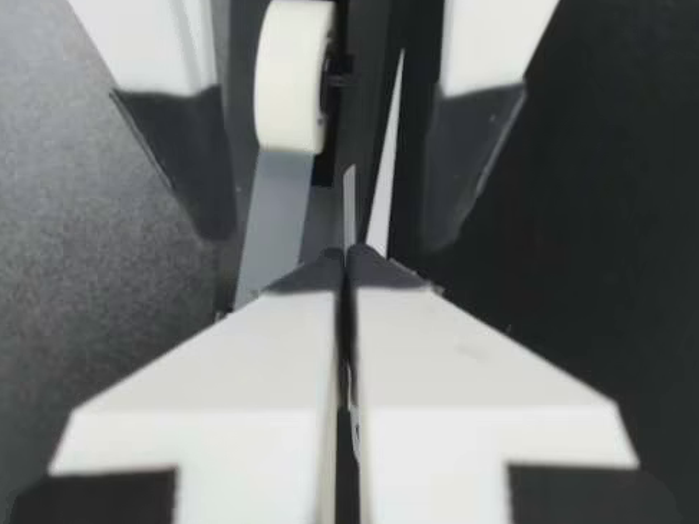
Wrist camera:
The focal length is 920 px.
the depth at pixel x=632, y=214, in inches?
13.6 inches
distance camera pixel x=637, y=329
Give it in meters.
0.351 meters
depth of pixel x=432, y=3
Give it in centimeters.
33.4 centimeters
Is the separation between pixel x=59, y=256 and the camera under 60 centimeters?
yes
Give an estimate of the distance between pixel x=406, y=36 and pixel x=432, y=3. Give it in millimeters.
15 millimeters
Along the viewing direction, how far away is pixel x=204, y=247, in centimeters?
37.0 centimeters
